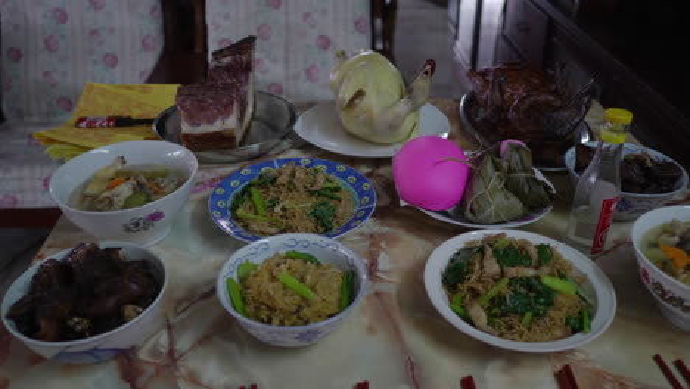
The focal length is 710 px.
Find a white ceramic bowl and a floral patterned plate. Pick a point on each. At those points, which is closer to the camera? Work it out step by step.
White ceramic bowl: at (568, 252), depth: about 86.6 cm
Floral patterned plate: at (320, 164), depth: about 105.6 cm
Depths: 86.6 < 105.6
Answer: white ceramic bowl
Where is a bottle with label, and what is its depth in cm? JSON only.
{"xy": [599, 187], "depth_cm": 89.9}
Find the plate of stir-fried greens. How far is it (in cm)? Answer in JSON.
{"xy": [292, 199], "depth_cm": 97.3}
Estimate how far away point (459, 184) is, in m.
0.944
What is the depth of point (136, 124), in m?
1.223
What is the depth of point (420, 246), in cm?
93.5
